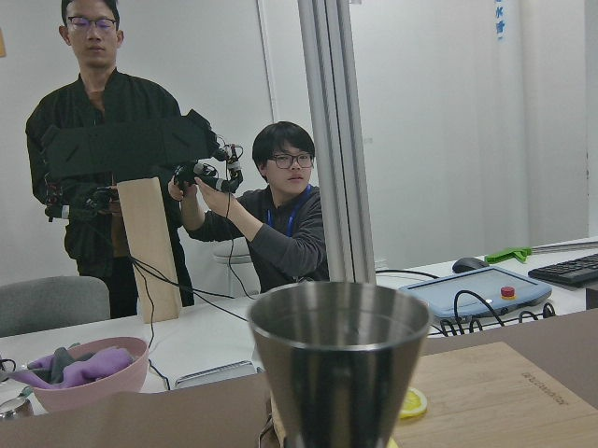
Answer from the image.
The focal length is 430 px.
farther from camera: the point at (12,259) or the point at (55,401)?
The point at (12,259).
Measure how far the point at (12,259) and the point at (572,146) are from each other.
10 ft.
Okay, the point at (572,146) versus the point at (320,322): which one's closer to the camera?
The point at (320,322).
